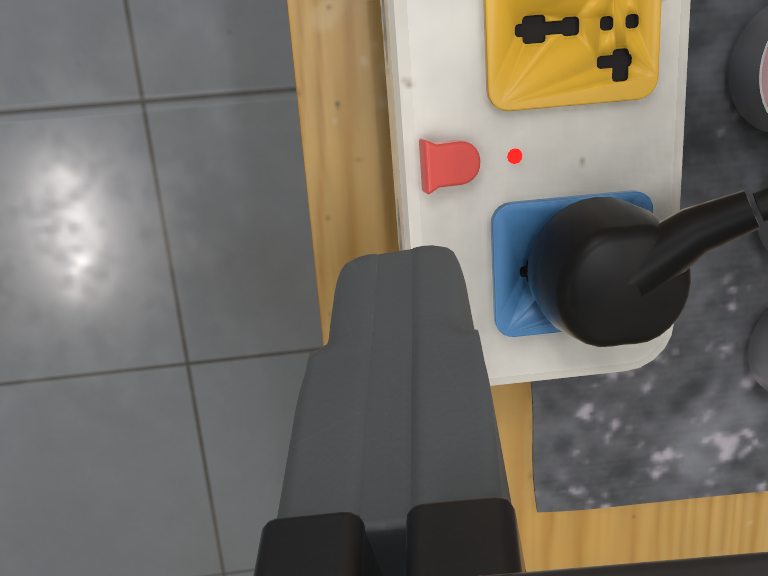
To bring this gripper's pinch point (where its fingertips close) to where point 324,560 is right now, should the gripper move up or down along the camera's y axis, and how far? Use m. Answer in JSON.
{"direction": "down", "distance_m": 0.020}

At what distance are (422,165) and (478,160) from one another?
13 millimetres

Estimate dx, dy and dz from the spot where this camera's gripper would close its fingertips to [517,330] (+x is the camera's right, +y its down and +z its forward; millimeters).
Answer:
(29, 3, 58)

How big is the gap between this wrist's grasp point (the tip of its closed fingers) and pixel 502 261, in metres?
0.06

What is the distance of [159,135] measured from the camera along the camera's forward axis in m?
0.91

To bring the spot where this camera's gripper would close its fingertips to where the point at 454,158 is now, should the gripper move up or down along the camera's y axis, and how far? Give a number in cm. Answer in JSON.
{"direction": "up", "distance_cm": 3.9}

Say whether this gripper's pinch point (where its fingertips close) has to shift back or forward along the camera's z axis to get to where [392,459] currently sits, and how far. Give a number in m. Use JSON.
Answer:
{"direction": "back", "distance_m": 0.045}

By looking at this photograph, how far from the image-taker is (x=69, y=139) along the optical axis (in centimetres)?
90.2

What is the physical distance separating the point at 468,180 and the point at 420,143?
0.048ft

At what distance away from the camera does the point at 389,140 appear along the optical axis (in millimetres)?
201

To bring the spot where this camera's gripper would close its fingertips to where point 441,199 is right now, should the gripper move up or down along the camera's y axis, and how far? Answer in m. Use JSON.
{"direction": "up", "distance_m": 0.030}

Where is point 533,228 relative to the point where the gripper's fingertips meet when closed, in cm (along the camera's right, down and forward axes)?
(3.1, -2.3, 5.0)

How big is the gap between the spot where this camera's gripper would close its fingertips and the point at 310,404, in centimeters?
4.0

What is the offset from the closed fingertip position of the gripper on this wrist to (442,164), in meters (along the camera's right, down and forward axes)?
(0.008, -0.037, 0.040)

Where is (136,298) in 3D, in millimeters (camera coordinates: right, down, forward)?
(-331, 14, 973)

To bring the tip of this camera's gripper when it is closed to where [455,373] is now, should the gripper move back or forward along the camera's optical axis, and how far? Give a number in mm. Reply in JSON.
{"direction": "back", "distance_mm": 38}

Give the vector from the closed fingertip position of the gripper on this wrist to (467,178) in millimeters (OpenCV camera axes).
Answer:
(14, -34, 43)

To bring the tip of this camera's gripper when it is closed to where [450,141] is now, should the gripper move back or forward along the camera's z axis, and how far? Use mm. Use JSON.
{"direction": "forward", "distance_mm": 42}

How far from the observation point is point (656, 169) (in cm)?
18.1
